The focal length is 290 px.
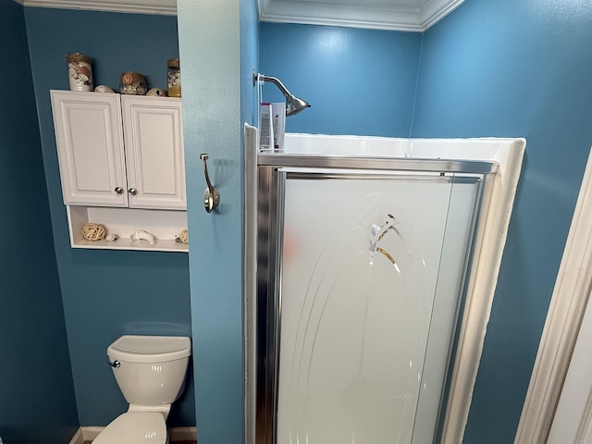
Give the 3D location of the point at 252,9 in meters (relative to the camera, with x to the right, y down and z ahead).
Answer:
(-0.16, -0.76, 1.03)

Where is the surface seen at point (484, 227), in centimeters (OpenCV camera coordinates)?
(64, 2, 98)

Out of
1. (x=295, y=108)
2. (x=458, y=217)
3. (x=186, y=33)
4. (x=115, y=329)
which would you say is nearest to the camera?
(x=186, y=33)

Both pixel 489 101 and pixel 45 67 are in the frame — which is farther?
pixel 45 67

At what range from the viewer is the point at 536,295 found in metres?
0.81

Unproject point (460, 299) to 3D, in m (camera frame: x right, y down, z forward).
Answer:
(0.60, 0.28, 1.06)

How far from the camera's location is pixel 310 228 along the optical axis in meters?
0.92

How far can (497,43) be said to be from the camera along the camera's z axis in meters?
1.00

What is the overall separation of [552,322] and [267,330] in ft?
2.61

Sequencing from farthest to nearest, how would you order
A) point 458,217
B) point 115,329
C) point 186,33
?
point 115,329, point 458,217, point 186,33

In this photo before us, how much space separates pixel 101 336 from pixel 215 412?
1121 mm

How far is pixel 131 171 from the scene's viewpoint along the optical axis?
1366 millimetres

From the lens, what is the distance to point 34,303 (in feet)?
4.62

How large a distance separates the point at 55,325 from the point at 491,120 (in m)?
2.26

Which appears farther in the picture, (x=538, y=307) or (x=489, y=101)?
(x=489, y=101)

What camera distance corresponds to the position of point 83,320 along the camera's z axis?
165 cm

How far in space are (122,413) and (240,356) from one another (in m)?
1.51

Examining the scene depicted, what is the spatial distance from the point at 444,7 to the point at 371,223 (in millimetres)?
1132

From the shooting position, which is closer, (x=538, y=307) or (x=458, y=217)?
(x=538, y=307)

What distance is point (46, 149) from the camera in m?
1.42

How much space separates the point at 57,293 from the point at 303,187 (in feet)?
5.17

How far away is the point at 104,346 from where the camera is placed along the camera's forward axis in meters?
1.70

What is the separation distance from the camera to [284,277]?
3.06 ft
